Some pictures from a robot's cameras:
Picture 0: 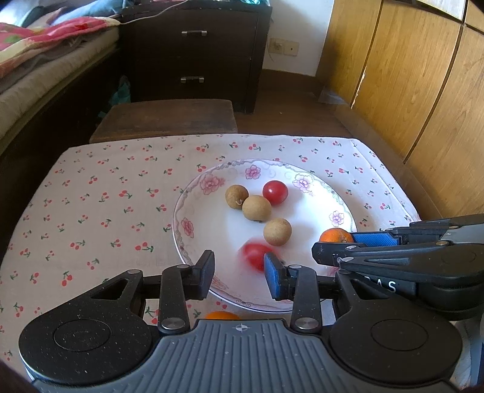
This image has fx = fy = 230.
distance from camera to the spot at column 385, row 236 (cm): 15.2
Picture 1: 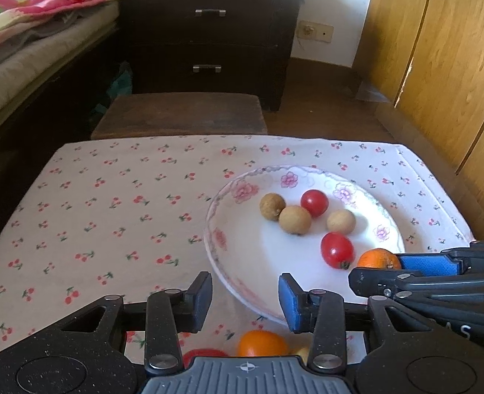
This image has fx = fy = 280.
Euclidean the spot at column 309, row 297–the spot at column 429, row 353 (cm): 6.1
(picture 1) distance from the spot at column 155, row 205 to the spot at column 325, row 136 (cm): 77.2
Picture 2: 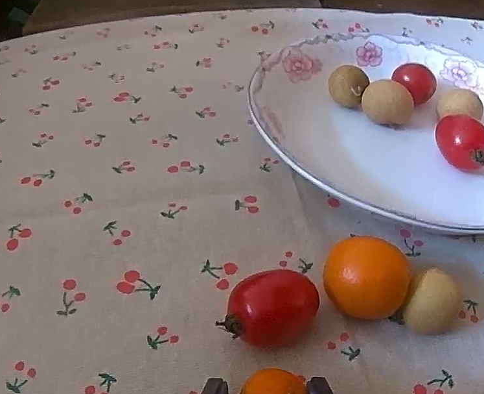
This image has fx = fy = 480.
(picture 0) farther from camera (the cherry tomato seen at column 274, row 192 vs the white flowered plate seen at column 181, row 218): cherry tomato
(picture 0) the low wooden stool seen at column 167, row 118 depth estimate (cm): 38.8
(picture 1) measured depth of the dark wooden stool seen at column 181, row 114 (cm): 42.9
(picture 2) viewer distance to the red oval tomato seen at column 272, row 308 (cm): 17.1
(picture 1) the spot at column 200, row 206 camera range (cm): 29.0
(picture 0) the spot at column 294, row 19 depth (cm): 89.6
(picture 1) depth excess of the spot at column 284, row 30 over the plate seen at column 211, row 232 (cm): 55.4
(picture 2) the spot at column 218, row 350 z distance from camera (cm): 17.9
